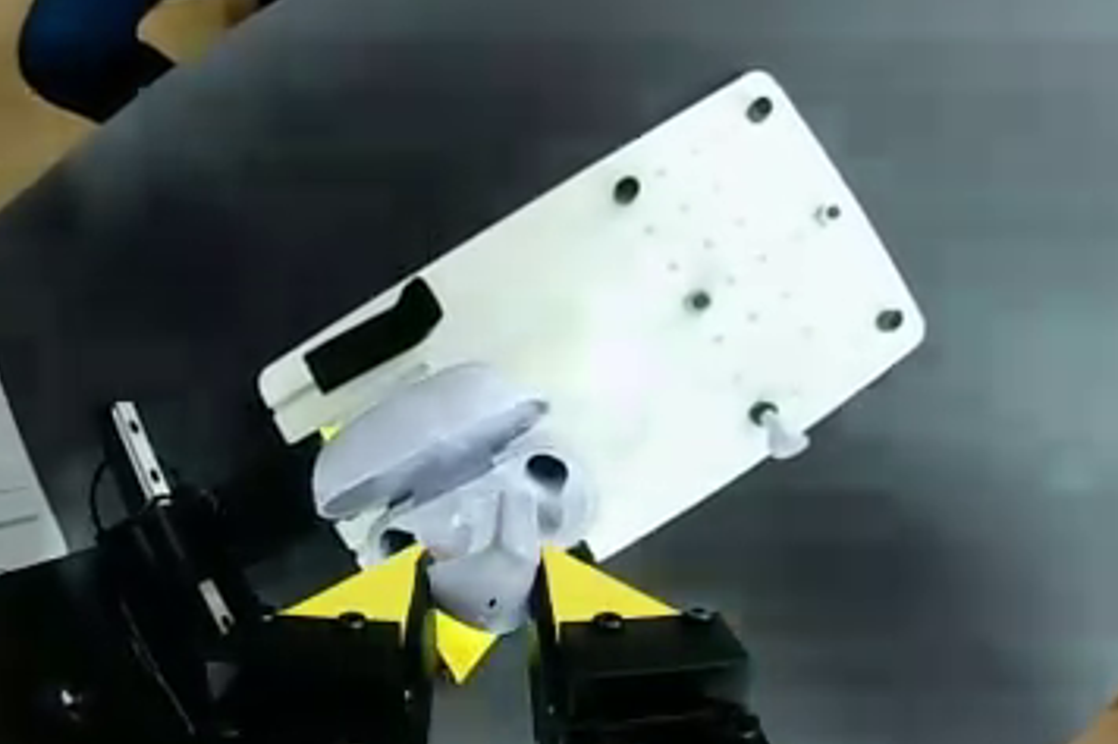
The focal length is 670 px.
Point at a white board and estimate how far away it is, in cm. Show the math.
Location: (579, 293)
Endpoints: (510, 218), (687, 511)
Size in the image = √((687 - 510)² + (511 - 218)²) = 342 px
Actual size ≈ 15.9 cm
Depth = focal length · actual size / size in the image = 670 · 15.9 / 342 = 31.1 cm
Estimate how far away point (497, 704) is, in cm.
29.5
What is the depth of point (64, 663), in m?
0.112
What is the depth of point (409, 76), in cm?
32.3
